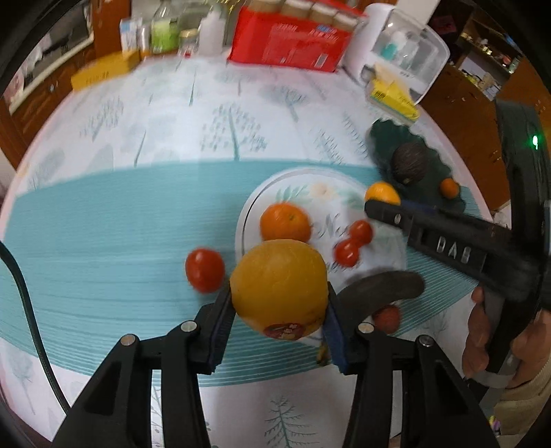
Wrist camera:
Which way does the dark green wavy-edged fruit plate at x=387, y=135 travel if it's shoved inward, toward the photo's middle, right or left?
left

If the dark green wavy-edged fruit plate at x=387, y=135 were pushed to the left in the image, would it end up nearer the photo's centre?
yes

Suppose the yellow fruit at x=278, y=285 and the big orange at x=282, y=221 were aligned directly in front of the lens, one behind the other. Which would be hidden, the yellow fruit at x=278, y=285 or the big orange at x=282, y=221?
the big orange

